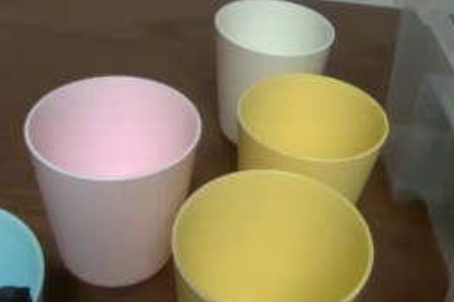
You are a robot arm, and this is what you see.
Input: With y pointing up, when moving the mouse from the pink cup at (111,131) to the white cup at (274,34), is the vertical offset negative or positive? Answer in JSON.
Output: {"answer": "positive"}
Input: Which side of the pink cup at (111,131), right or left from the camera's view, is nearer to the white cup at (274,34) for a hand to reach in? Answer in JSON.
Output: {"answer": "right"}
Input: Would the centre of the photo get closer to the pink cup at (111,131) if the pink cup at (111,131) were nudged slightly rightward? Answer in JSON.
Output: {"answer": "yes"}
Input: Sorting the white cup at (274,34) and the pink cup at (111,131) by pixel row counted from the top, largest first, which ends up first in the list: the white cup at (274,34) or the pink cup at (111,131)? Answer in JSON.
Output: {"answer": "the pink cup"}
